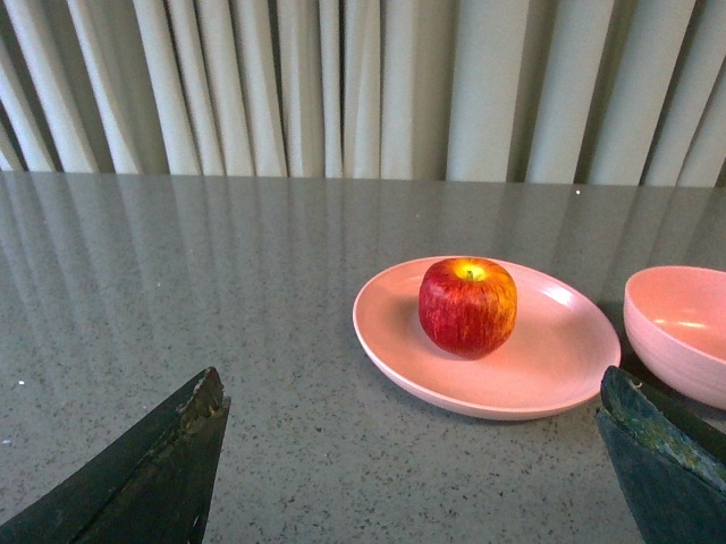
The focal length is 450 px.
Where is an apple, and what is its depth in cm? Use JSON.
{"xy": [469, 308], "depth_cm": 30.0}
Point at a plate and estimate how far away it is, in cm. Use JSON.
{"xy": [556, 351], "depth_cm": 34.0}
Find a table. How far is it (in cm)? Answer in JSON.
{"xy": [227, 340], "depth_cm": 36.0}
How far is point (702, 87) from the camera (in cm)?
63.0
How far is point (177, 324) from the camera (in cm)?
37.8
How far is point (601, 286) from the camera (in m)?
0.45
